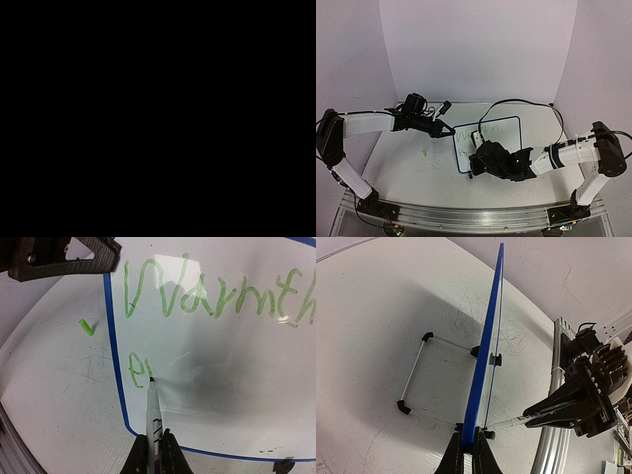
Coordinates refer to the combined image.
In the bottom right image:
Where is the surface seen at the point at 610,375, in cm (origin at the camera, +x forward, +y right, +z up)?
(9.8, 11.0, -1.8)

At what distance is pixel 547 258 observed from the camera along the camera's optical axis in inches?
20.65

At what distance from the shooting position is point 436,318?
358 millimetres

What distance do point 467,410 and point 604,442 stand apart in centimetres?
73.7

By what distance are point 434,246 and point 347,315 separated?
0.41 meters

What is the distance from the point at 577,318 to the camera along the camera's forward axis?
62.5 centimetres

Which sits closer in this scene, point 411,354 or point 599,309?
point 411,354

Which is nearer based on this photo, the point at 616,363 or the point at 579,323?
the point at 616,363

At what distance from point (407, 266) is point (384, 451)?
0.44 m

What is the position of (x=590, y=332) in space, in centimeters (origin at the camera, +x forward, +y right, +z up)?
(43.0, 37.8, 6.4)

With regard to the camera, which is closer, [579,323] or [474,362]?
[474,362]

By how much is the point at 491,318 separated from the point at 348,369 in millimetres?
242

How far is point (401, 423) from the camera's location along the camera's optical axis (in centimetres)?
22.7

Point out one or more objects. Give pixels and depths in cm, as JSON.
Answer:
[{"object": "aluminium rail", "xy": [553, 435], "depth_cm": 34.1}]

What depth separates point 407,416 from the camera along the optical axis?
0.24 metres

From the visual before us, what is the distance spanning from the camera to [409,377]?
270 millimetres

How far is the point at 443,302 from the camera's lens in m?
0.39

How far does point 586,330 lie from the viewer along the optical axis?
17.66 inches
